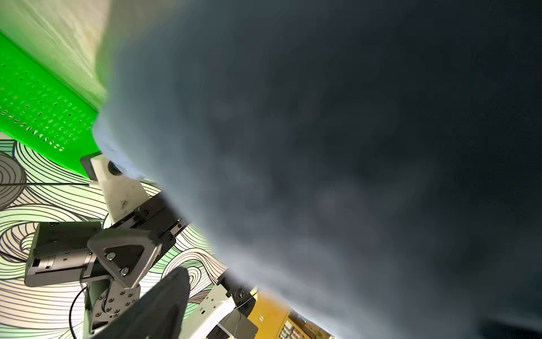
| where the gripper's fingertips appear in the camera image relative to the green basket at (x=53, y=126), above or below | below |
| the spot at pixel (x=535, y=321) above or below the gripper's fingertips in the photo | below |
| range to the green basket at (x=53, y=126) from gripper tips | 0.439 m |
